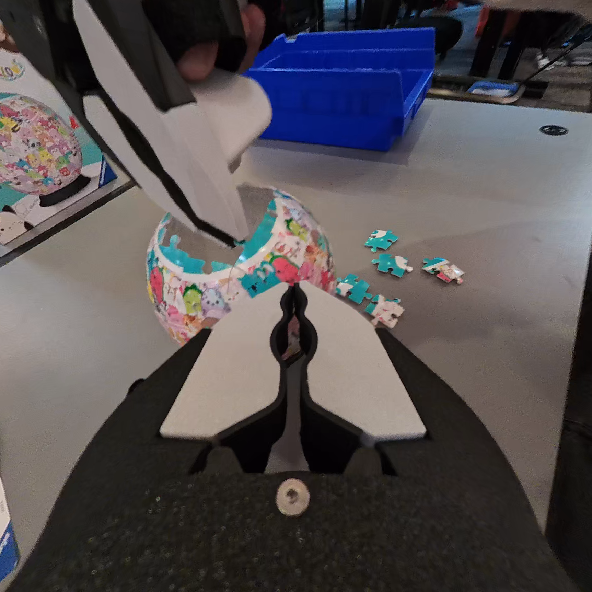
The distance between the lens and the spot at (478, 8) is 310 centimetres.
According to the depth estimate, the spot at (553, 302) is 24 centimetres from the camera.
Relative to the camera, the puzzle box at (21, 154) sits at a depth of 37 centimetres.
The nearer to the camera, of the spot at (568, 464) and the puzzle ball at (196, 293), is the puzzle ball at (196, 293).
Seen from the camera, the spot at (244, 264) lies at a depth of 14 centimetres.
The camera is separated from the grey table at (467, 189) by 35 centimetres.
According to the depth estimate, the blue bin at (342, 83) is 38 centimetres from the camera.
